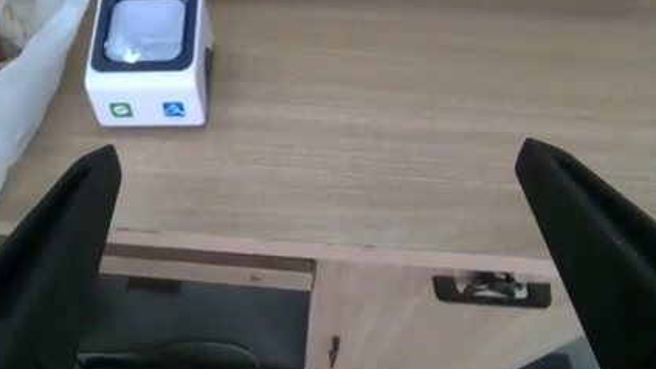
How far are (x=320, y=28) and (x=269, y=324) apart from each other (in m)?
0.69

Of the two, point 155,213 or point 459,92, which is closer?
point 155,213

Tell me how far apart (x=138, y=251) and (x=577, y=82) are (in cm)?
44.0

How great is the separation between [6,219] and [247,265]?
203mm

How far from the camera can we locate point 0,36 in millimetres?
414

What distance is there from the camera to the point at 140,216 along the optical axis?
0.39 metres

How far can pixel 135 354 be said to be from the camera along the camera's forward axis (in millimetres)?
975

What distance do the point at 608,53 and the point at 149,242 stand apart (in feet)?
1.55

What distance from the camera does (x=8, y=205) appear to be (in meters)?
0.38

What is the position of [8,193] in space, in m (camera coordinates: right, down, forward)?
(-0.259, 0.007, 0.390)

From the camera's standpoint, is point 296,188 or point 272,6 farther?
point 272,6

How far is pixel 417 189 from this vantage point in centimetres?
42.7

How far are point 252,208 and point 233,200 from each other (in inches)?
0.65

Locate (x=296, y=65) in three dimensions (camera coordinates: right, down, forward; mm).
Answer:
(-30, -112, 482)

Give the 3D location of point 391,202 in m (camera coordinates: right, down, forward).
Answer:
(0.050, 0.014, 0.418)

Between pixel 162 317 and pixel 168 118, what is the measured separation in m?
0.71

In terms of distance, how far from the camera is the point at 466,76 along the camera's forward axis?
49.6 centimetres

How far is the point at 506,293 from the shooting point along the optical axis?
0.49 meters

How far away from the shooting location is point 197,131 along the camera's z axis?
1.421 ft

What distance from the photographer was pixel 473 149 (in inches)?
17.88
